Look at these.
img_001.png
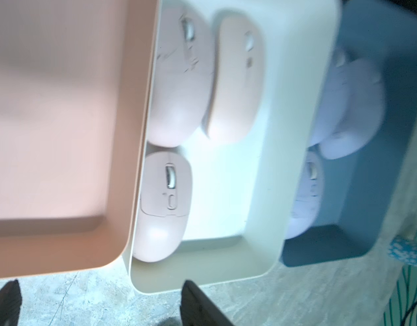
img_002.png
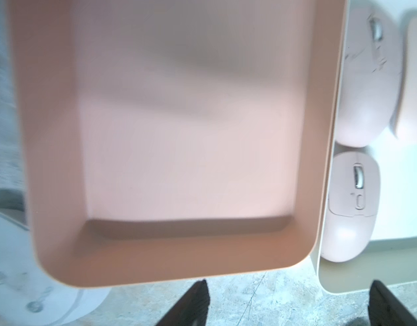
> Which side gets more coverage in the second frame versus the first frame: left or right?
left
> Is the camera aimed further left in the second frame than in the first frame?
yes
